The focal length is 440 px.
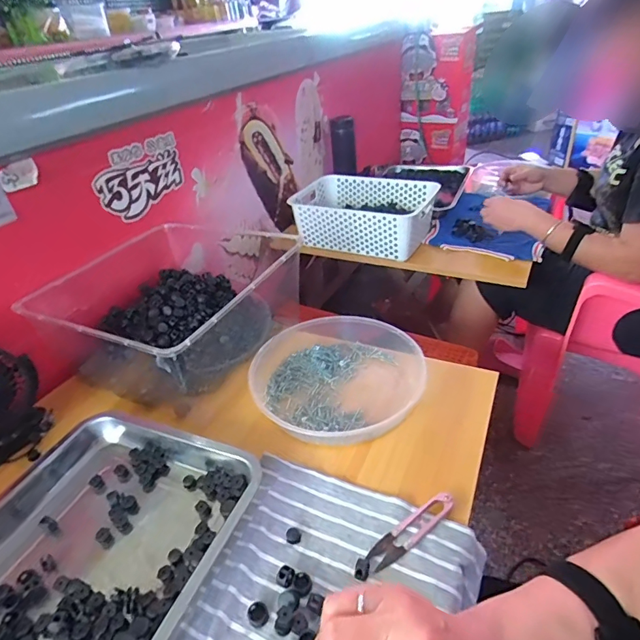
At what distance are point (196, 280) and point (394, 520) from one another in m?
0.498

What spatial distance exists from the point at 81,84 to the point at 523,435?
1.145 metres

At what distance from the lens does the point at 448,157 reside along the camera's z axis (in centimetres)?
178.0

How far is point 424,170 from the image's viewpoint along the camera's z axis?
53.10 inches

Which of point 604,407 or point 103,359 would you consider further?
point 604,407

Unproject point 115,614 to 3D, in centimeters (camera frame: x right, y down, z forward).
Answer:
(-17.8, 25.5, 38.3)

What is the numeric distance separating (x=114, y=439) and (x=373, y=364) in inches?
13.74

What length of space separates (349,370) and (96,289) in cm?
41.7

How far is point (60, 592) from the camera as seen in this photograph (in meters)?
0.407

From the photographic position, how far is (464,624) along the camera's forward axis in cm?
30.3

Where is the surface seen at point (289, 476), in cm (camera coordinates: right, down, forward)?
(-3.3, 17.2, 48.6)

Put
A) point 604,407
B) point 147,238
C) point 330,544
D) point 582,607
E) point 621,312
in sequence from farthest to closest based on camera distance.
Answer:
point 604,407 > point 621,312 > point 147,238 > point 330,544 > point 582,607

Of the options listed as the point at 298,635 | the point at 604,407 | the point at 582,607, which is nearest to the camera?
the point at 582,607

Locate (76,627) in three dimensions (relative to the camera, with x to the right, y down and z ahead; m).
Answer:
(-0.207, 0.262, 0.376)

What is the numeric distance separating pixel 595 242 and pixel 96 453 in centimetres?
87.7

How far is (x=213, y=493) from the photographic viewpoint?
1.544ft

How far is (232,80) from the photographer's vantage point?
120.9 centimetres

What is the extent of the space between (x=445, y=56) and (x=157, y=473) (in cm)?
162.1

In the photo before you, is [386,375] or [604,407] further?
[604,407]

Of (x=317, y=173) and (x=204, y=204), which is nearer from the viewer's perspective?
(x=204, y=204)

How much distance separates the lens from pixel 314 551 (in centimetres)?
41.8

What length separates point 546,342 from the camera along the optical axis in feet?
3.252

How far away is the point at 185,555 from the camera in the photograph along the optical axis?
0.421m
